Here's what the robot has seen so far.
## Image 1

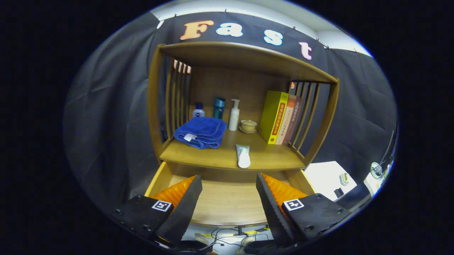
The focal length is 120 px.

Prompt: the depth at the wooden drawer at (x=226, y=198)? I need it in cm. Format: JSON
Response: {"value_cm": 35.2}

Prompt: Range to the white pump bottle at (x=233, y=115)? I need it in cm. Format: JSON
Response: {"value_cm": 61.3}

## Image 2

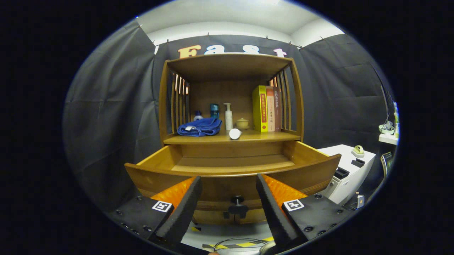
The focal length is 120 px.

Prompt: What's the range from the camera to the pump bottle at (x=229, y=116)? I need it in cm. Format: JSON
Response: {"value_cm": 72.4}

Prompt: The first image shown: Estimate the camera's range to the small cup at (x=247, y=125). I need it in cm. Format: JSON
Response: {"value_cm": 59.7}

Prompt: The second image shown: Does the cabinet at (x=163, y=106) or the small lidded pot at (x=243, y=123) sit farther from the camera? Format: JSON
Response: {"value": "small lidded pot"}

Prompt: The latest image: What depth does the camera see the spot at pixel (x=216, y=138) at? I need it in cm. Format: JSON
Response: {"value_cm": 45.1}

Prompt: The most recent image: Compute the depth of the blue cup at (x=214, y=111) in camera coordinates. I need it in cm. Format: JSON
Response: {"value_cm": 71.6}

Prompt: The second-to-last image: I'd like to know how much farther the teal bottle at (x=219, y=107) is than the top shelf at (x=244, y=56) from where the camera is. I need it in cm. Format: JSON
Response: {"value_cm": 29.5}

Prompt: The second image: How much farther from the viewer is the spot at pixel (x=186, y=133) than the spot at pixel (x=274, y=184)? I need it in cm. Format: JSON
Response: {"value_cm": 39.5}

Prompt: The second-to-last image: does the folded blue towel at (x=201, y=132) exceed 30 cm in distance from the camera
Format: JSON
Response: {"value": true}

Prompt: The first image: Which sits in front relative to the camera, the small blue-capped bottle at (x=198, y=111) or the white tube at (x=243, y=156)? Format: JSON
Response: {"value": "white tube"}

